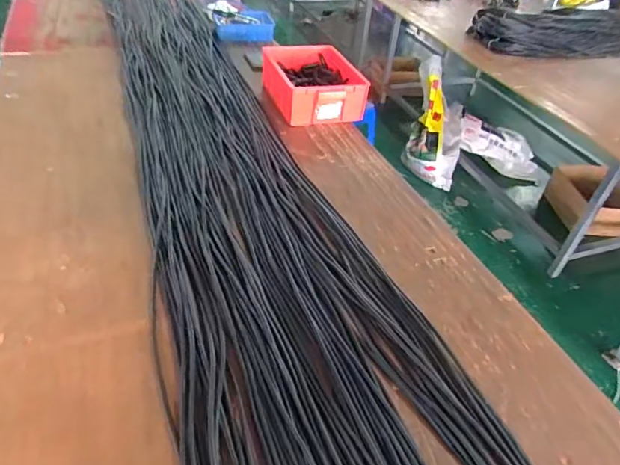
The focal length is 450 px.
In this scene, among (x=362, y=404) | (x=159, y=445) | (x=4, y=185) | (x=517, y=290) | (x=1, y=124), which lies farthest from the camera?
(x=517, y=290)

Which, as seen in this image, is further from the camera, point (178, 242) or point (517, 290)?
point (517, 290)

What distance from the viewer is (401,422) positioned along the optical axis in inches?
32.04

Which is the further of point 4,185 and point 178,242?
point 4,185

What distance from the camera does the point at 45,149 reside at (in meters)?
1.415

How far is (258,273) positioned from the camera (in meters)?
1.061

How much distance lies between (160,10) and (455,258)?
2.181m

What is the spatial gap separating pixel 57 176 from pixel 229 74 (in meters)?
0.877

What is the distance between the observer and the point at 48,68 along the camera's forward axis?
5.971ft

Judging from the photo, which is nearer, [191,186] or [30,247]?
[30,247]

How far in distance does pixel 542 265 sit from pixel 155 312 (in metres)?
2.050

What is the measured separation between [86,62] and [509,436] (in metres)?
2.001

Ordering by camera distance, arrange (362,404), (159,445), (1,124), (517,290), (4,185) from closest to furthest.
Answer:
(159,445), (362,404), (4,185), (1,124), (517,290)

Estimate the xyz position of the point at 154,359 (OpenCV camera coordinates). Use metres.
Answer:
(-0.305, 0.248, 0.882)

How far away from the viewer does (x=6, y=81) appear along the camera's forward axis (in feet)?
5.623

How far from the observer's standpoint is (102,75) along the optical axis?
1.801 meters

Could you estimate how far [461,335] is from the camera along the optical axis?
999 millimetres

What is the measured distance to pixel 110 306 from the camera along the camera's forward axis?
3.201 feet

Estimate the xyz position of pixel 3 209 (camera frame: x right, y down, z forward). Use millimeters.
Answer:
(-785, -58, 1153)

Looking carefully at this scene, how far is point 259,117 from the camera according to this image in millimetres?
1660

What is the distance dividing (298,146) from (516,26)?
172.2 cm

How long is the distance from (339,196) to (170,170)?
0.513 meters

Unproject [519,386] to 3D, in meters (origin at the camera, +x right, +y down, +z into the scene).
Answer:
(0.418, 0.308, 0.898)
